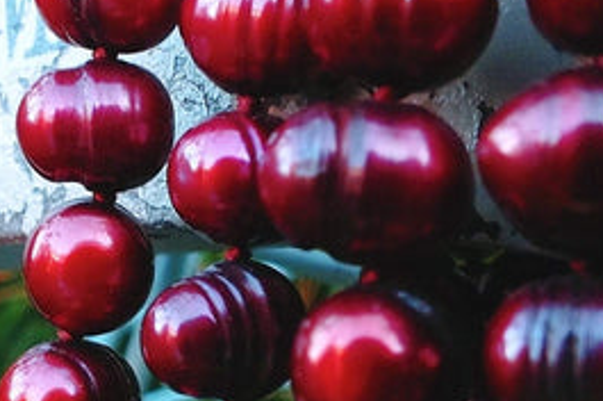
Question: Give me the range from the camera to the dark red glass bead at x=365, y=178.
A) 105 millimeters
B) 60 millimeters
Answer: A

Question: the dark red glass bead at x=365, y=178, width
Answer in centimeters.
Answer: 1.1 centimeters

